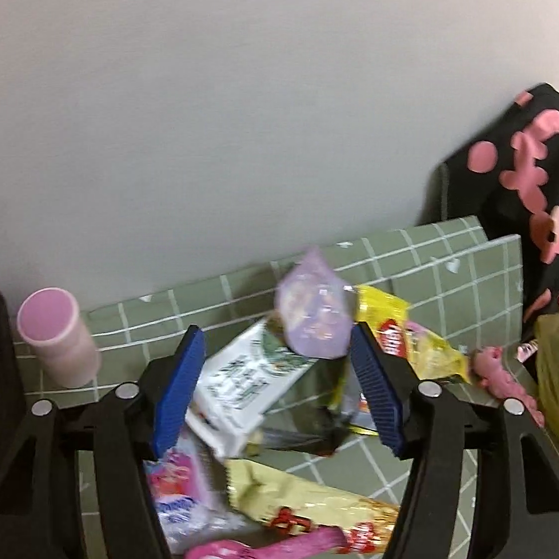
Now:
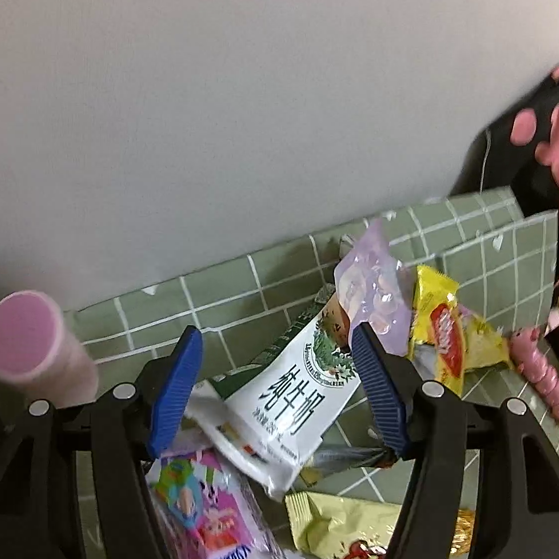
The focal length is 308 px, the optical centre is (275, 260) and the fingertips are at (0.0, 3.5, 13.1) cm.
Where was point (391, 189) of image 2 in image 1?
[352, 222]
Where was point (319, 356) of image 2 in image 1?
[266, 351]
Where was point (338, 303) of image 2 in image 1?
[280, 311]
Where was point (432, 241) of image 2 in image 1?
[385, 266]
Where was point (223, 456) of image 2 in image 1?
[186, 424]
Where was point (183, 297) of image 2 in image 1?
[170, 305]
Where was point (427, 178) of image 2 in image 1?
[388, 211]
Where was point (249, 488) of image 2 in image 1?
[203, 454]
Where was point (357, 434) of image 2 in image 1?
[301, 422]
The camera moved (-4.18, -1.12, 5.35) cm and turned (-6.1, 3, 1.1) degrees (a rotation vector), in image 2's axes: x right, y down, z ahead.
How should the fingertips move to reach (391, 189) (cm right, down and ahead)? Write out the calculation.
Match in image 1: (352, 222)
Lens distortion: too large to triangulate
Depth ≈ 24.1 cm
Right of the camera ≈ 9.8 cm
Down from the camera ≈ -5.9 cm
From the fingertips = (right, down, depth) - fingertips = (9.8, -5.9, 24.1) - (0.0, 3.5, 13.1) = (9.8, -9.4, 11.0) cm
Is that point where the fingertips would close? no
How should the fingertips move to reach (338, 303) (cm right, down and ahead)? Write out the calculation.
Match in image 1: (280, 311)
Lens distortion: small
With the camera's turn undone = (280, 311) rotated by (6.1, -3, -1.1) degrees = (265, 278)
Disparity in x = 265 - 338 = -73 px
Pixels from centre = 265 - 275 = -10 px
Depth = (focal length × move right - pixels from centre × move ahead) / disparity = (308 × (-4.18) - (-10) × 5.35) / (-73) = (-1287.44 - (-53.5)) / (-73) = -1233.94 / (-73) = 16.9 cm
Right of the camera = (x - centre x) × depth / focal length = (338 - 275) × 16.9 / 308 = 3.5 cm
Down from the camera = (y - centre y) × depth / focal length = (303 - 260) × 16.9 / 308 = 2.4 cm
From the fingertips = (right, down, depth) - fingertips = (3.5, 2.4, 16.9) - (0.0, 3.5, 13.1) = (3.5, -1.1, 3.8) cm
Is that point where the fingertips would close? no
